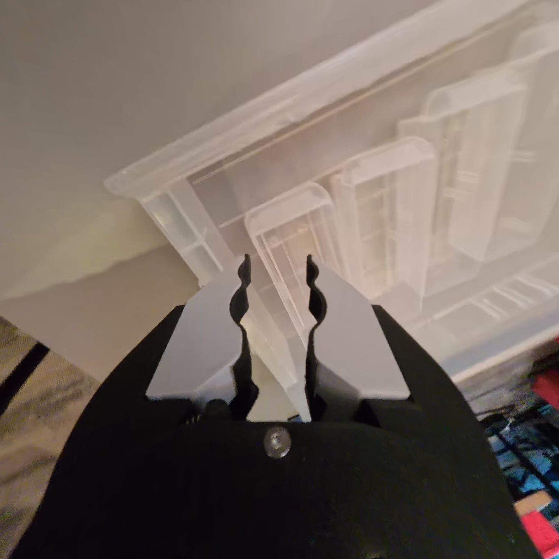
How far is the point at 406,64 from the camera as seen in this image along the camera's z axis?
0.503 feet

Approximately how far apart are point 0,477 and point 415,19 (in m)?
2.259

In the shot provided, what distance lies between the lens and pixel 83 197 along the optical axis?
15.0 centimetres

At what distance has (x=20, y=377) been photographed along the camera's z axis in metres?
0.421

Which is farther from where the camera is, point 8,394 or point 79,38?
point 8,394

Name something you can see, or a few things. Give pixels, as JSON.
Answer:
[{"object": "clear drawer", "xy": [290, 217]}]

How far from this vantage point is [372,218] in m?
0.206

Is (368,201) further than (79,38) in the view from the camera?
Yes

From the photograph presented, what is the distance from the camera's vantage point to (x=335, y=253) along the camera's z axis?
216mm

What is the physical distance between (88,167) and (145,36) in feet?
0.254

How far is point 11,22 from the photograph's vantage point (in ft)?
0.357

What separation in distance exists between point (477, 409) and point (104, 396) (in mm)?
3318

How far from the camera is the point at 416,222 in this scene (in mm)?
215

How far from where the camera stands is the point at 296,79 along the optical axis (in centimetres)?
14.0

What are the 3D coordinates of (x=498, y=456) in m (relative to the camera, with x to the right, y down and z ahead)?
(3.256, 2.633, 3.485)

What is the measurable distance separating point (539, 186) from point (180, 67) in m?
0.291

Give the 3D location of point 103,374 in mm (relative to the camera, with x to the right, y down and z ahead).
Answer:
(-167, 91, 223)

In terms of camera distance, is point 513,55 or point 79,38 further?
point 513,55
